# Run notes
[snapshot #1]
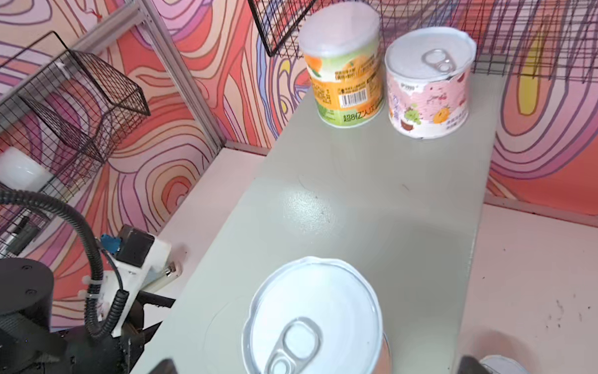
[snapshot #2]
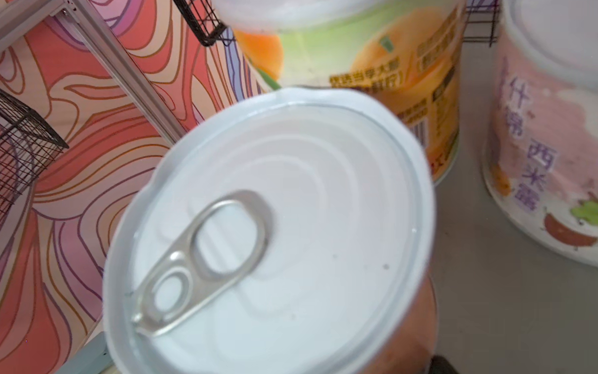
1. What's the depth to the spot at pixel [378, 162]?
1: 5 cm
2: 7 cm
2: 7 cm
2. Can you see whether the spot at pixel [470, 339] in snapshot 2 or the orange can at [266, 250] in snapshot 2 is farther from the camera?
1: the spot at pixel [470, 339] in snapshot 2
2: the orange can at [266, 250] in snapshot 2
1: the spot at pixel [470, 339] in snapshot 2
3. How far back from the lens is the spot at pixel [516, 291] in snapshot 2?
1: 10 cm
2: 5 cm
1: 10 cm
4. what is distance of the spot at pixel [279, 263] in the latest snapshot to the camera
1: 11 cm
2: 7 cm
2: 7 cm
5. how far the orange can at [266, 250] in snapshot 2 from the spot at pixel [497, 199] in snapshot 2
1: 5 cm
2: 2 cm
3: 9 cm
3: 9 cm
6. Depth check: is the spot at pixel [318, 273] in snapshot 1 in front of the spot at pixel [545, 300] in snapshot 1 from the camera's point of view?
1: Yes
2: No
1: Yes
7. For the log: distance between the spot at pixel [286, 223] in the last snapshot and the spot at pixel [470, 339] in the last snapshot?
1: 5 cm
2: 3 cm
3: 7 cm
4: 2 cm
3: 7 cm
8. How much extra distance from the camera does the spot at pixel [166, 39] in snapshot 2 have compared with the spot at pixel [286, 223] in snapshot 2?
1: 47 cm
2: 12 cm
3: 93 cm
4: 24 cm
1: 47 cm
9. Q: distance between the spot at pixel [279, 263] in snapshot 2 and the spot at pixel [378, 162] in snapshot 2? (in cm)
3 cm
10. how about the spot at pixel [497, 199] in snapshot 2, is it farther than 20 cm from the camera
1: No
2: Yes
1: No
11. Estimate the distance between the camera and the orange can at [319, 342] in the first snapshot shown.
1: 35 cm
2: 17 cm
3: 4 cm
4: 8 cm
2: 17 cm
